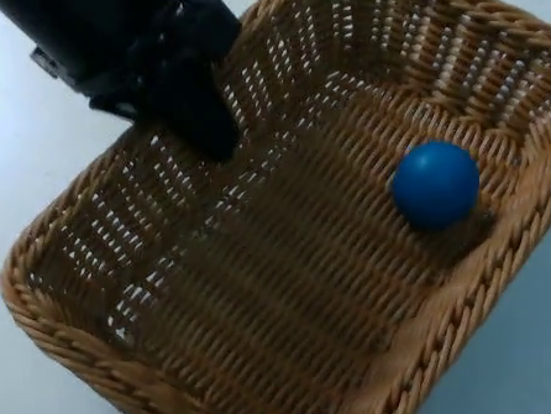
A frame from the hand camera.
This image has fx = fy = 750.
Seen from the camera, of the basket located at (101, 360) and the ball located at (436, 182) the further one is the ball.
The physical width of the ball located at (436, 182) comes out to 4.6 cm.
